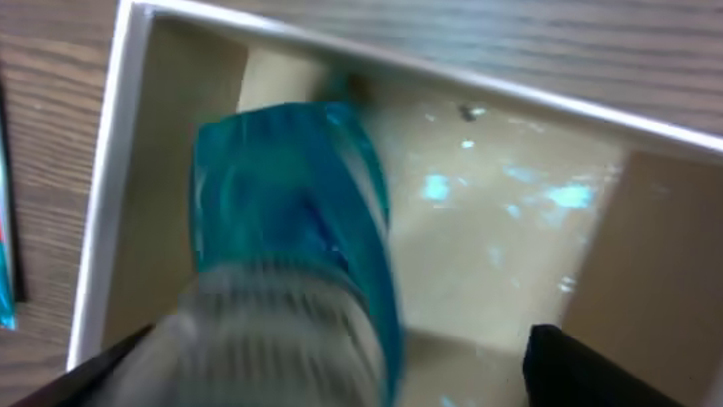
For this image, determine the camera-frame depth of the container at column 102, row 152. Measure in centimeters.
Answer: Approximately 10.9 centimetres
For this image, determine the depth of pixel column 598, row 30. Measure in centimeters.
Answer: Approximately 19.5 centimetres
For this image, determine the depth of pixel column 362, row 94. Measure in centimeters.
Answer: Approximately 20.2 centimetres
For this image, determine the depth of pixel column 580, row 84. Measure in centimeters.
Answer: Approximately 20.0 centimetres
